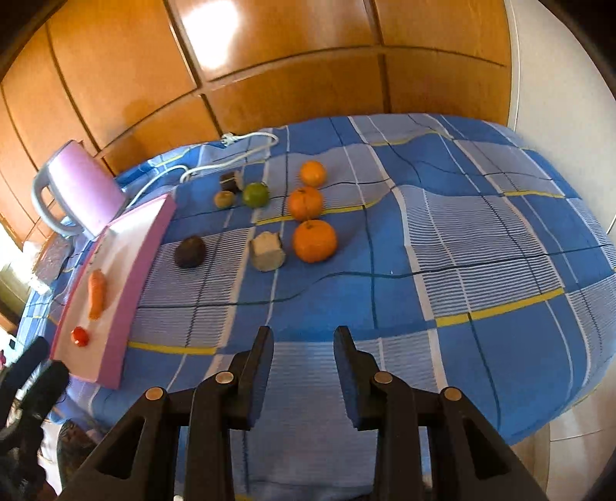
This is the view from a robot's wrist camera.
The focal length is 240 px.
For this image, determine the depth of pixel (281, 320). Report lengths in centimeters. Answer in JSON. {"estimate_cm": 17.9}
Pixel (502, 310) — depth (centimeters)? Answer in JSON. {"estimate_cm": 14.1}
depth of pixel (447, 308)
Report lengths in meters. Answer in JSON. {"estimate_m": 0.156}
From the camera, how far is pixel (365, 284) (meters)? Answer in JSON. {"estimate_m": 0.179}
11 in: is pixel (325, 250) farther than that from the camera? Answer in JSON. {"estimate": false}
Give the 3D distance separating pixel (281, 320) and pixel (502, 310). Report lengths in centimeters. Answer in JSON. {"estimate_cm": 18.5}
